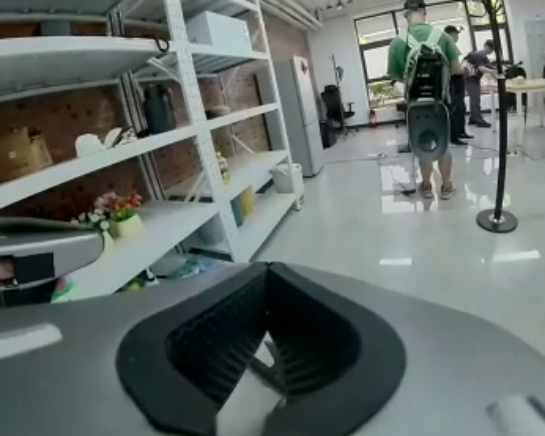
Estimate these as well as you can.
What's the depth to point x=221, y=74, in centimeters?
194 cm
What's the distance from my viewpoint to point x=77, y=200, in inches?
43 in
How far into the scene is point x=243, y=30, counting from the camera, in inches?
52 in
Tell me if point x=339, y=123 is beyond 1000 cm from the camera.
No
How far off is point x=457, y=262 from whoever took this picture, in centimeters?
118 cm
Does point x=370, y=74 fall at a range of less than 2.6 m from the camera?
No
